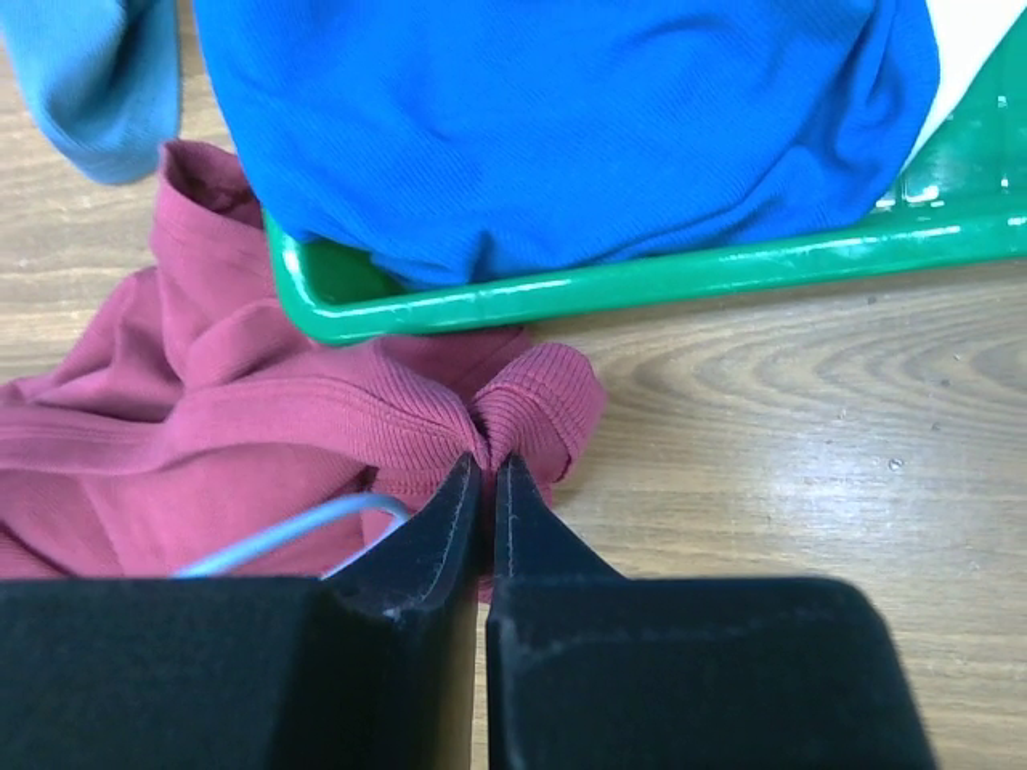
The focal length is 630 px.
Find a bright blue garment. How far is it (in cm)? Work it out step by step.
Position in the image: (466, 140)
Edges: (236, 143), (912, 143)
Size in pixels = 912 - 236 = 676 px
Real size ~ 18.8 cm
Distance from the camera = focal length * real size / size in pixels = 630 * 18.8 / 676 = 17.5 cm
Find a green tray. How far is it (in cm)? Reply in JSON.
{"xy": [965, 185], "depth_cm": 19.2}
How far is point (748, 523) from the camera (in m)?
0.224
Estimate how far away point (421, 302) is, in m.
0.173
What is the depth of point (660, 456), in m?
0.228
